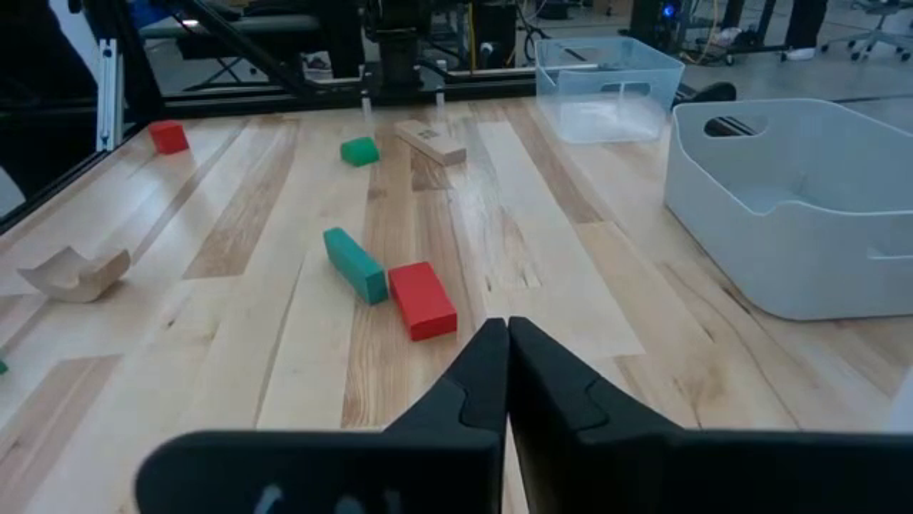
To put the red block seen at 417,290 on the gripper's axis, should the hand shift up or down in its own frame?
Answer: Down
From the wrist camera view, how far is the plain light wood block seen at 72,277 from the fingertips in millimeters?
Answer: 354 mm
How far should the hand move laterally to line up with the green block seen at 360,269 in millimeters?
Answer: Left: 80 mm
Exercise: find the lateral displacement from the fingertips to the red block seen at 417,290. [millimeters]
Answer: Left: 40 mm
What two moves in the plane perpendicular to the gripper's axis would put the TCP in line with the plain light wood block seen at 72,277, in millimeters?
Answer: Left: 286 mm, then down: 69 mm
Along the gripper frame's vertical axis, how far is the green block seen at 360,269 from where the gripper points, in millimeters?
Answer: Down: 61 mm
